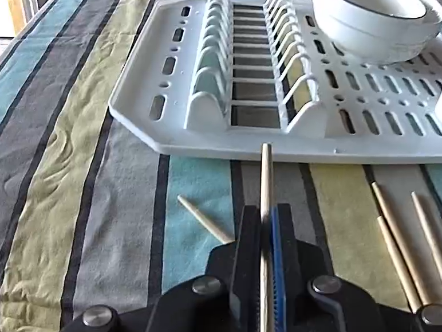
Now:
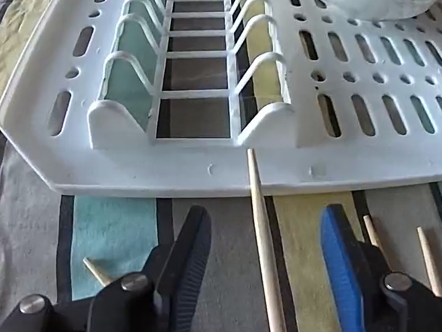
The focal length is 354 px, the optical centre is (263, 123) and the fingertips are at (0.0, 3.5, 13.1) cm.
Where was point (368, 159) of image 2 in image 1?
[374, 146]
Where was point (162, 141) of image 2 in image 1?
[234, 128]
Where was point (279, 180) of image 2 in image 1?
[314, 153]
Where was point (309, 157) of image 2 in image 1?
[334, 143]
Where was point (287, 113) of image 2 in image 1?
[320, 108]
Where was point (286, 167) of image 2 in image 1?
[319, 147]
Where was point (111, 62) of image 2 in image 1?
[200, 74]
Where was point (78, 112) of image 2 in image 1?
[172, 108]
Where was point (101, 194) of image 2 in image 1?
[193, 154]
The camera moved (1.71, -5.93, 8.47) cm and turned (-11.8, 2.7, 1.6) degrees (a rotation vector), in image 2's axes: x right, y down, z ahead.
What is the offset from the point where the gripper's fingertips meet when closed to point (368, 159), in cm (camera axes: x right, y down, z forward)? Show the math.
Match in image 1: (374, 146)
Lens distortion: small
Corrected for the turn = (374, 146) rotated by (11.8, -2.7, -1.6) degrees = (356, 70)
Disparity in y = 70 - 159 = -89 px
Pixels from centre = 70 - 123 = -53 px
Depth = (focal length * move down - pixels from centre * move ahead) / disparity = (354 * (-5.93) - (-53) * 8.47) / (-89) = (-2099.22 - (-448.91)) / (-89) = -1650.31 / (-89) = 18.5 cm
Right of the camera: about 5.7 cm
Down from the camera: about 1.9 cm
Offset = (right, down, depth) - fingertips = (5.7, 1.9, 18.5) - (0.0, 3.5, 13.1) = (5.7, -1.6, 5.4) cm
Would the fingertips close on that exact spot? no
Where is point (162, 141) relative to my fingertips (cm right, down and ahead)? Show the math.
Match in image 1: (234, 128)
Lens distortion: small
Corrected for the turn = (234, 128) rotated by (11.8, -2.7, -1.6) degrees = (215, 55)
Disparity in y = 55 - 141 = -86 px
Pixels from centre = 55 - 123 = -68 px
Depth = (focal length * move down - pixels from centre * move ahead) / disparity = (354 * (-5.93) - (-68) * 8.47) / (-86) = (-2099.22 - (-575.96)) / (-86) = -1523.26 / (-86) = 17.7 cm
Right of the camera: about -5.2 cm
Down from the camera: about 0.9 cm
Offset = (right, down, depth) - fingertips = (-5.2, 0.9, 17.7) - (0.0, 3.5, 13.1) = (-5.2, -2.6, 4.6) cm
Would the fingertips close on that exact spot? no
